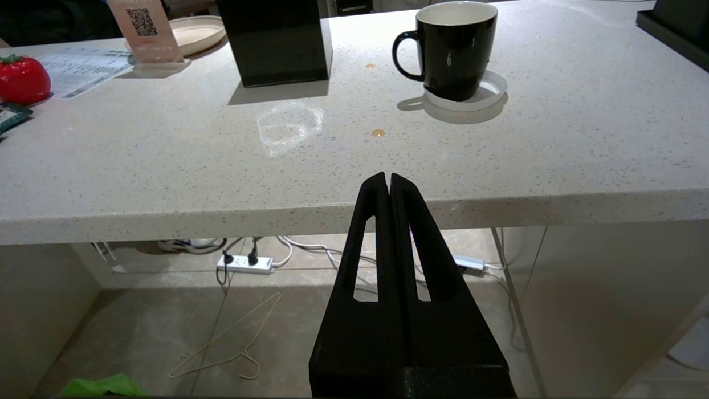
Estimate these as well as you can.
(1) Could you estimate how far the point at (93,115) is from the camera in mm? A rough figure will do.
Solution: 502
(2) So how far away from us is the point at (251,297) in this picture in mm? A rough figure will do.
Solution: 1319
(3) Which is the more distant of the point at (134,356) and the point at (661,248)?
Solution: point at (134,356)
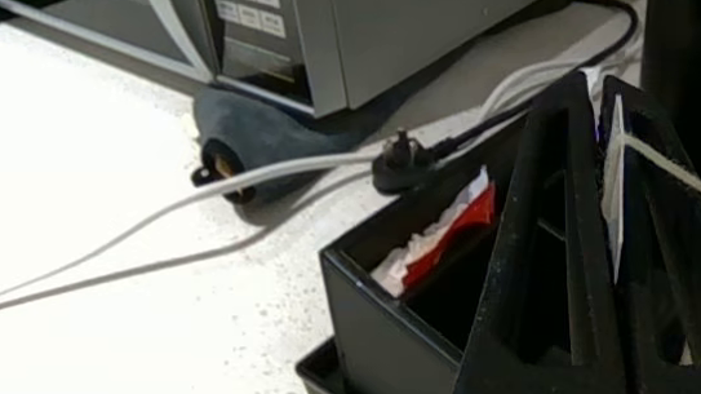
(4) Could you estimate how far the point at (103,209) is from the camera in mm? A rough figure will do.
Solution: 565
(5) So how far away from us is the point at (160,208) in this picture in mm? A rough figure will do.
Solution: 537
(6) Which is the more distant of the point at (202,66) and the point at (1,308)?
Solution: point at (202,66)
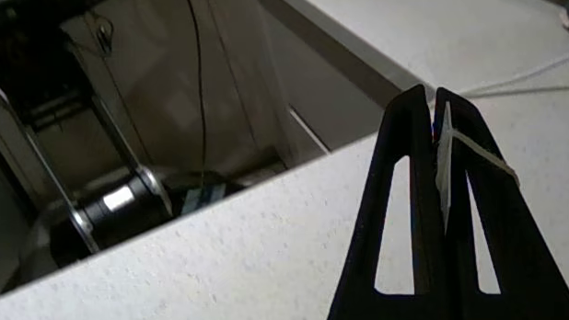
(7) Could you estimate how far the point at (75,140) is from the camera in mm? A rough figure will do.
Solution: 1678
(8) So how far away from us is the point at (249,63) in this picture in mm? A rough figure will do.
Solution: 1724
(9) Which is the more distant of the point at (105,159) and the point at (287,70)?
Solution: point at (105,159)
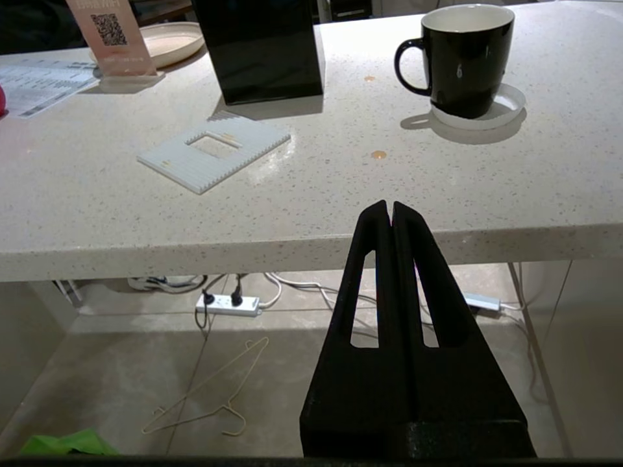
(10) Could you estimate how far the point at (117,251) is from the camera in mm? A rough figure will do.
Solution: 354
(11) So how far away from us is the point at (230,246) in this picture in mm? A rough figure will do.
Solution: 343
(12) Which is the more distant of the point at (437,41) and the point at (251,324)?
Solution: point at (251,324)
